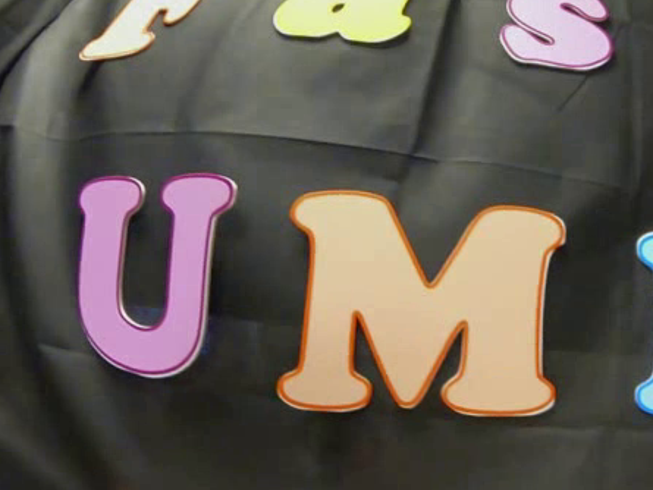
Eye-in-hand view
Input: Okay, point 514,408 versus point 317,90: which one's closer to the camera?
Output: Point 514,408
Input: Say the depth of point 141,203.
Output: ~69.0 cm
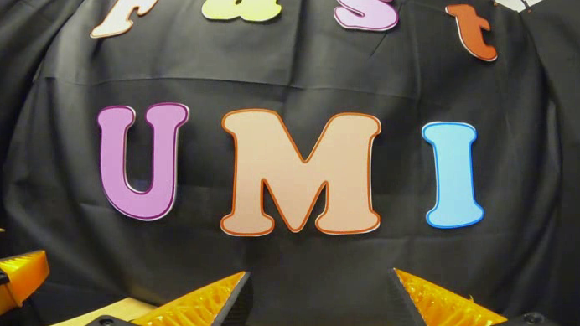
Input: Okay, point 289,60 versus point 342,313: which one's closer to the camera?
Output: Point 342,313
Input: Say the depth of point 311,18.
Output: ~70.1 cm
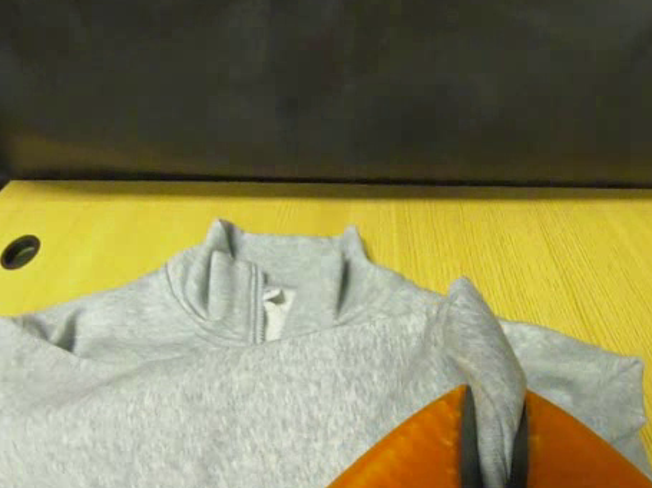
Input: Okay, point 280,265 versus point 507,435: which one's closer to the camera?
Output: Point 507,435
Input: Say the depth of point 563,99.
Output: ~32.7 cm
